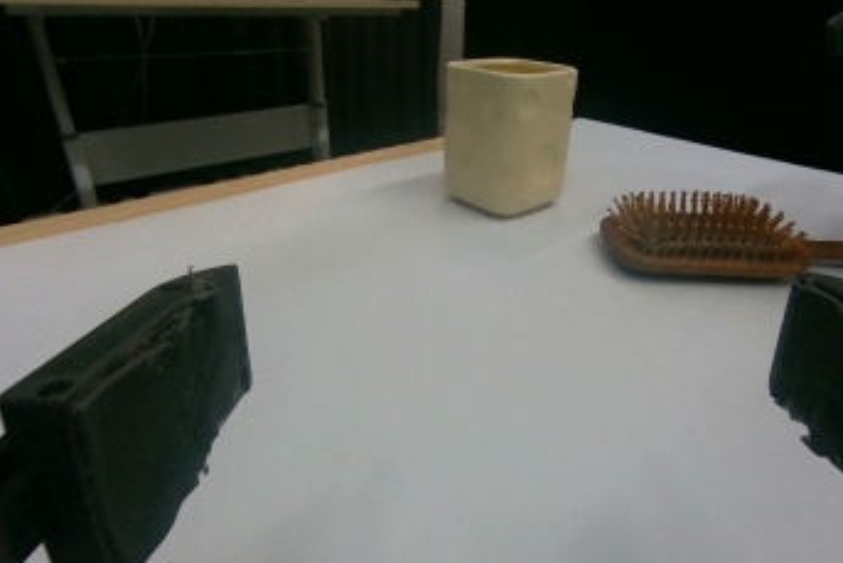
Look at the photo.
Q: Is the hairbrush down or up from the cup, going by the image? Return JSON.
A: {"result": "down"}
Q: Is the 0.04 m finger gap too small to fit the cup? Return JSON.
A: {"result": true}
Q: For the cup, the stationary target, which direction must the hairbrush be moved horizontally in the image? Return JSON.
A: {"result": "left"}
